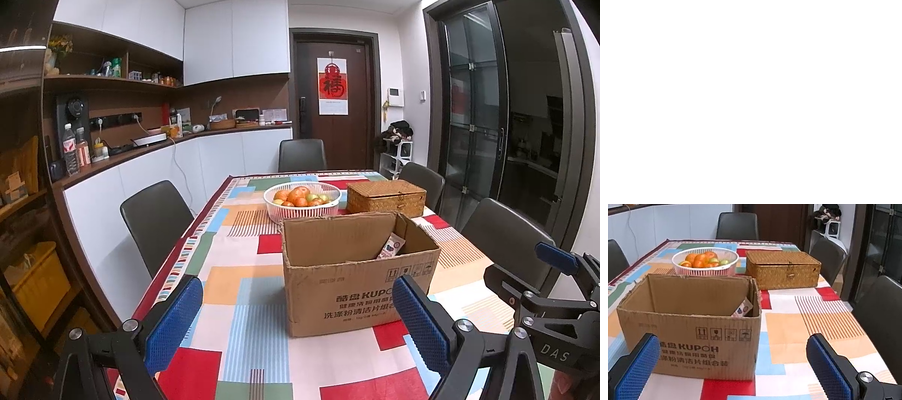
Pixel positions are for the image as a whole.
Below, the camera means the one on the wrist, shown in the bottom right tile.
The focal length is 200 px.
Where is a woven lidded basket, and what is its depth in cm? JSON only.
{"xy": [784, 269], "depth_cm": 65.0}
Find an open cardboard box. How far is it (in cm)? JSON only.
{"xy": [695, 340], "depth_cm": 28.8}
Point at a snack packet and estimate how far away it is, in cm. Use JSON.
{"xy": [742, 309], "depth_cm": 40.0}
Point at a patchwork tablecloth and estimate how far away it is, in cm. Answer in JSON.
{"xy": [782, 378], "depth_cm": 33.8}
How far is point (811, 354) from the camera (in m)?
0.10
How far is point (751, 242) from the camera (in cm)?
128.6
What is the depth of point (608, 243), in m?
0.98
